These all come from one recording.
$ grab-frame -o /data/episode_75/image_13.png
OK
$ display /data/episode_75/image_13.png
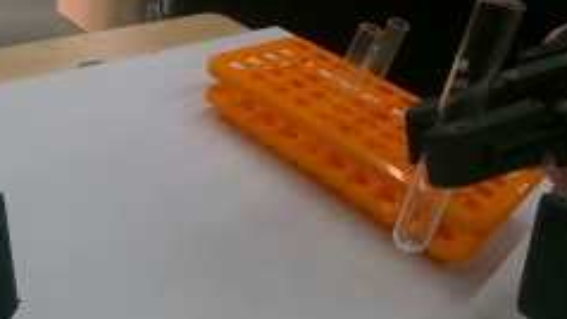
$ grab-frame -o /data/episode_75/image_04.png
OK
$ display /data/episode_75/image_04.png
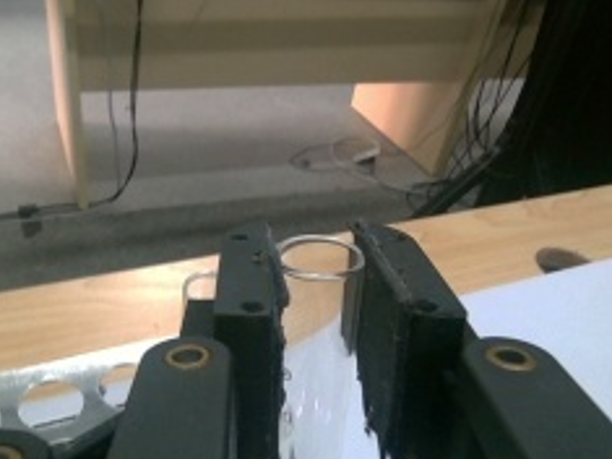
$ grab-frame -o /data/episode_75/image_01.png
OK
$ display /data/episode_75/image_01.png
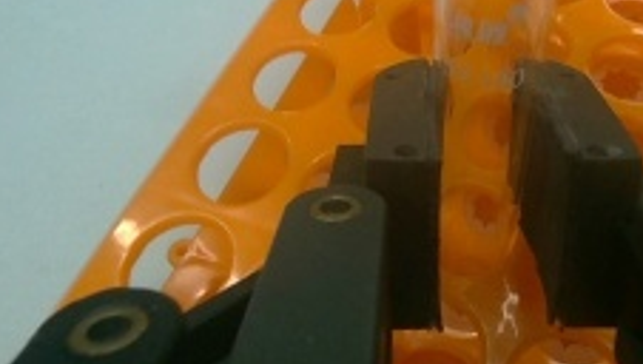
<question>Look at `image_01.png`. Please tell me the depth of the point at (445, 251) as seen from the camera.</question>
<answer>Approximately 3.6 inches.</answer>
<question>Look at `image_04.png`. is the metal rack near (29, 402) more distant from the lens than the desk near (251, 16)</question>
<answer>No.</answer>
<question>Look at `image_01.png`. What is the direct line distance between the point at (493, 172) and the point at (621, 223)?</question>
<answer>Approximately 0.8 inches.</answer>
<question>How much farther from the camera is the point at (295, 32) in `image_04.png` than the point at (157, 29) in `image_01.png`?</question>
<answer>51.1 inches.</answer>
